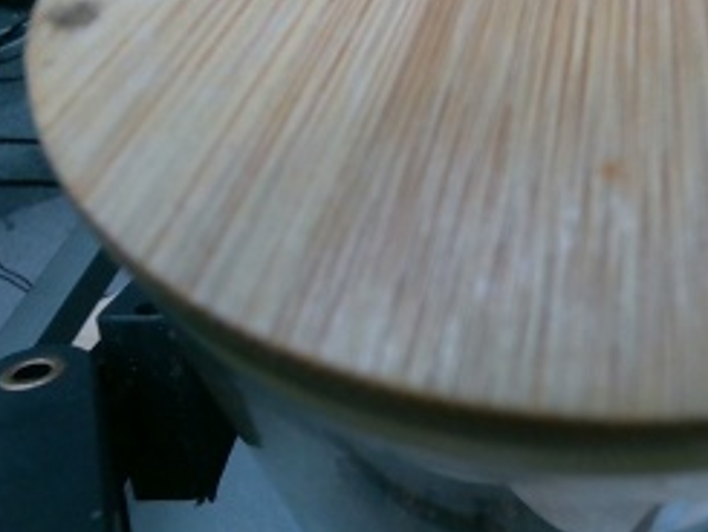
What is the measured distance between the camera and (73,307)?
18.0 centimetres

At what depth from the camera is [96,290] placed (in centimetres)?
18.5

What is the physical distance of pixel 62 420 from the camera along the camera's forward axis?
2.86 inches

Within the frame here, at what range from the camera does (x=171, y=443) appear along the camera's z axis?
0.290 ft

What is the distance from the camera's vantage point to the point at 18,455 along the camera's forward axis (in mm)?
68

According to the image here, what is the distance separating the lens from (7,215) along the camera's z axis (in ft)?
4.68

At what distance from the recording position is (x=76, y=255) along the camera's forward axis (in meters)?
0.18
